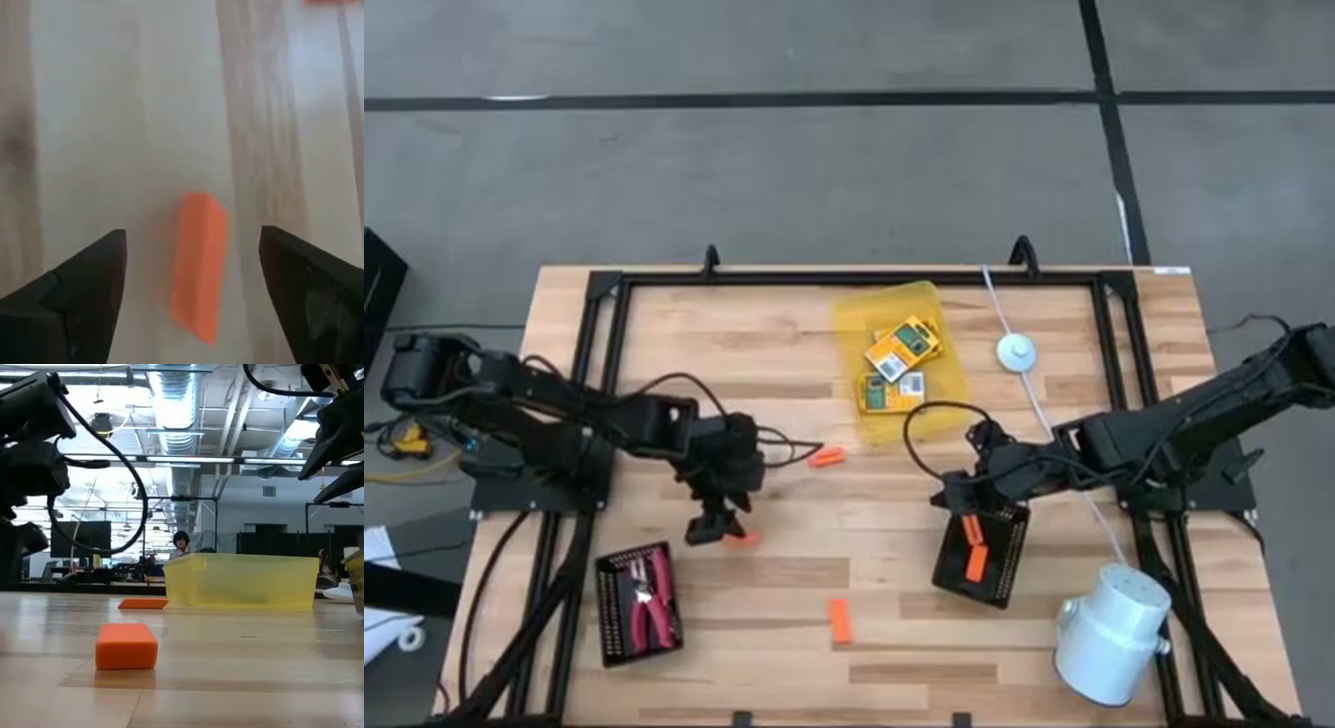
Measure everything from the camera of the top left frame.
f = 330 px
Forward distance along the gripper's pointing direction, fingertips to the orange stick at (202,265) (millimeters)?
22 mm

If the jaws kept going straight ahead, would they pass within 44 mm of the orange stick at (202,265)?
Yep

